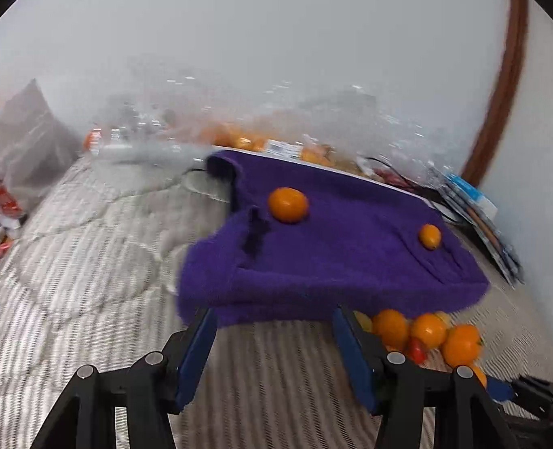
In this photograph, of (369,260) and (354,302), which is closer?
(354,302)

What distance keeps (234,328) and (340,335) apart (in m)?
0.085

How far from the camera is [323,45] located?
0.387m

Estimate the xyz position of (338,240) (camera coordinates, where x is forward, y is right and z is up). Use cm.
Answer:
(26.9, 6.9, -1.7)

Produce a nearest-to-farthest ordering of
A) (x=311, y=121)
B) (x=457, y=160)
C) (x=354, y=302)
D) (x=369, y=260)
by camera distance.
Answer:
(x=354, y=302)
(x=369, y=260)
(x=311, y=121)
(x=457, y=160)

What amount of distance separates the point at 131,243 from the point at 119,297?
0.060m

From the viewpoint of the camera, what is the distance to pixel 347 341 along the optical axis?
0.090 metres

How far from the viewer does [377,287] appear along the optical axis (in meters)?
0.173

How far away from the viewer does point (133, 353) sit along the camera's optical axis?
120 millimetres

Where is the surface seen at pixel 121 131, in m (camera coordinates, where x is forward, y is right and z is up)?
(0.251, -0.191, 0.120)

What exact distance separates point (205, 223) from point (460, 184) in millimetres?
613

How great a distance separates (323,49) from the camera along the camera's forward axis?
1.285ft

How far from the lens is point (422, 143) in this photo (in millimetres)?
475

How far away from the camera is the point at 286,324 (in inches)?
6.76

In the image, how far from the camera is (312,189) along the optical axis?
0.336 metres

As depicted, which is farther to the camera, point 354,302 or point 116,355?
point 354,302

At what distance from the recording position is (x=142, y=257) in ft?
0.607

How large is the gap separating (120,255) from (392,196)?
380 mm

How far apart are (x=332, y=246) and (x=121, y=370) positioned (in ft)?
0.742

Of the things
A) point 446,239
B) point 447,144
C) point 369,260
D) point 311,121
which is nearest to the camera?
point 369,260

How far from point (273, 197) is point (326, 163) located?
18.5 centimetres

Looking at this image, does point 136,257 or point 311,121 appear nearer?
point 136,257

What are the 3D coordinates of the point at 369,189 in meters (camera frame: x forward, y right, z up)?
(0.362, 0.143, 0.056)
